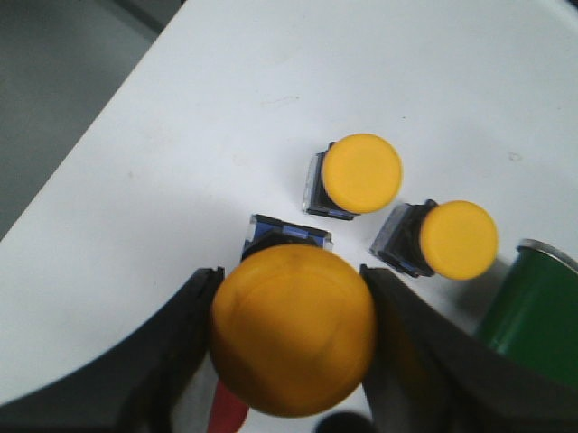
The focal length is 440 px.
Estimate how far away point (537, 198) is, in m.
0.292
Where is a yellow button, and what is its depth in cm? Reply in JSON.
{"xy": [293, 313], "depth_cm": 9.7}
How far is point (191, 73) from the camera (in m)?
0.265
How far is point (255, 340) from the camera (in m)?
0.096
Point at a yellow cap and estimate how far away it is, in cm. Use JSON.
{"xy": [362, 164], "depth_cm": 20.0}
